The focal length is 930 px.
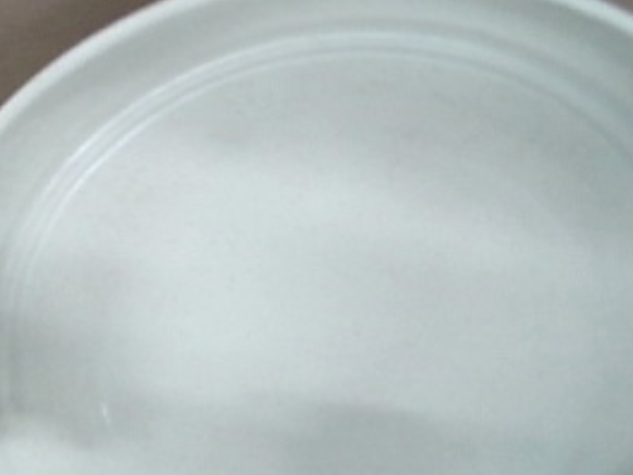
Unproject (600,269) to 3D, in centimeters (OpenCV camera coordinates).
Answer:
(6.1, 0.7, 20.4)

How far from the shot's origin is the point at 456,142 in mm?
192

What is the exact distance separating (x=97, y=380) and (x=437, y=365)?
7.8 cm

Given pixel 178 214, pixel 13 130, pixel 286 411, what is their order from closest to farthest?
pixel 13 130
pixel 178 214
pixel 286 411

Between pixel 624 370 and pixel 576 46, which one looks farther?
pixel 624 370

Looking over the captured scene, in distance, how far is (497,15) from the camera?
169 mm

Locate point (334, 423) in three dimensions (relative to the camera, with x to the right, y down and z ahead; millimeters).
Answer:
(4, 44, 219)

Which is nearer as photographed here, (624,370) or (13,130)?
(13,130)

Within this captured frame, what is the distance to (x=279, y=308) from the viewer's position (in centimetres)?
20.7

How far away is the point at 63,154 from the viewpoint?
0.594 feet

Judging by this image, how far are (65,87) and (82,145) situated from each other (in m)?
0.02

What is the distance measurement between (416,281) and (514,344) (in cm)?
2.8

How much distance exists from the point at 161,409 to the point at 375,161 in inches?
3.03

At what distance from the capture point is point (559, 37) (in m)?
0.17

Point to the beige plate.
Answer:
[435, 272]

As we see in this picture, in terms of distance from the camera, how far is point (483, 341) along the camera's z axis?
212 millimetres

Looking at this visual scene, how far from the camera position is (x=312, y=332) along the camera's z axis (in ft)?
0.69

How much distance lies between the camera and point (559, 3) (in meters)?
0.16
